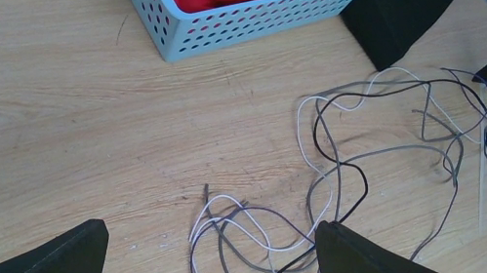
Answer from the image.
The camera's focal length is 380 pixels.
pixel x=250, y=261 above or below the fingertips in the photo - below
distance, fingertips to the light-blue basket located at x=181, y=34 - 267 millimetres
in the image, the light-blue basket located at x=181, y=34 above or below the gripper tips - above
